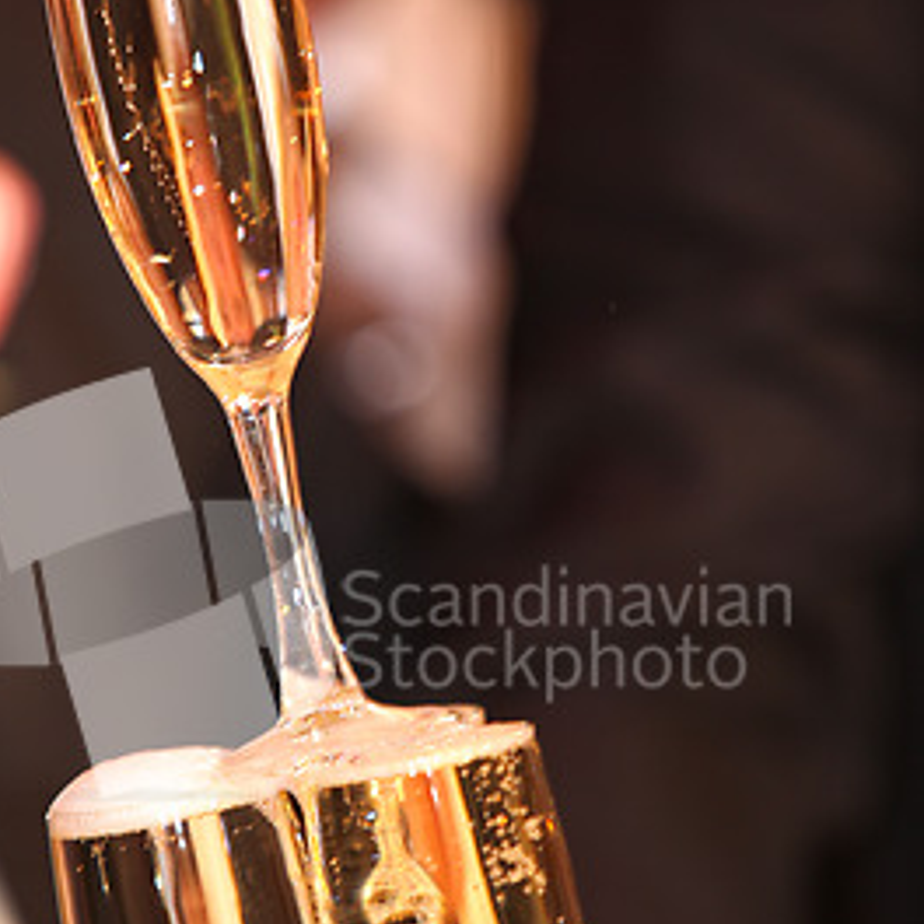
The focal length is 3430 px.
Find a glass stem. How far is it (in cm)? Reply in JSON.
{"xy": [288, 561], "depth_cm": 79.1}
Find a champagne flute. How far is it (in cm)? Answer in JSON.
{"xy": [208, 159], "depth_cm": 75.5}
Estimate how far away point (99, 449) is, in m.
0.832
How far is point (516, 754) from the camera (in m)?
0.772
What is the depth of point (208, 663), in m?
0.821
